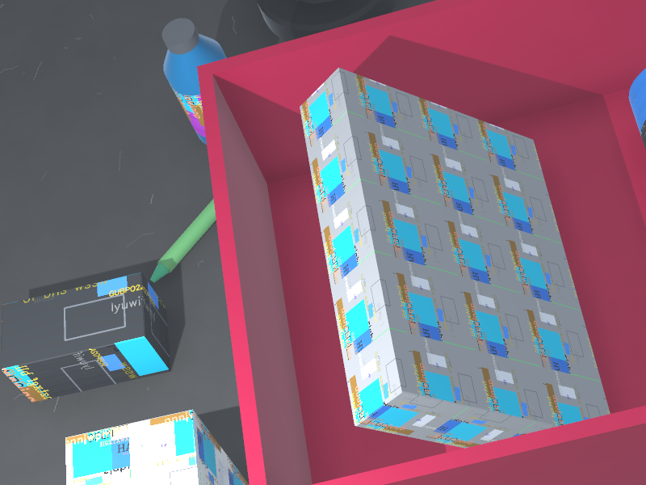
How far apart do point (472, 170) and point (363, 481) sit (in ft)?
0.99

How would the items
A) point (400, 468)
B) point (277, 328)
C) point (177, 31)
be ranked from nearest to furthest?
point (400, 468)
point (277, 328)
point (177, 31)

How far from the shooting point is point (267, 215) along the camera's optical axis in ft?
4.25

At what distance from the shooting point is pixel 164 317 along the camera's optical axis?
128.1 cm

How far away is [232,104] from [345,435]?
29.3 cm

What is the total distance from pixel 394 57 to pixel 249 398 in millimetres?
338

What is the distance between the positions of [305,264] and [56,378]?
0.773ft

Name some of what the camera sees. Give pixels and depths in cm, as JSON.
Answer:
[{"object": "box", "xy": [85, 338], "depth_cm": 122.0}]

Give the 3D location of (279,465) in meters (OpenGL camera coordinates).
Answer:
(-0.031, -0.161, -1.059)

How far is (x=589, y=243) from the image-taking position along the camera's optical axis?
1224 mm

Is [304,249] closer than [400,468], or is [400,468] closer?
[400,468]

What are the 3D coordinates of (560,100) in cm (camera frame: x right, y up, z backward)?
(21.0, 12.6, -129.5)

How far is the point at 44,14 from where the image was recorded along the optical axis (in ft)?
4.99

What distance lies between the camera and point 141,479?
103.0 cm

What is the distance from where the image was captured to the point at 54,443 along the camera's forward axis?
4.108 feet

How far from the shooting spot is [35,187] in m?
1.40

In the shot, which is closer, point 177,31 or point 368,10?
point 177,31

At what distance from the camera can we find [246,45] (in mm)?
1432
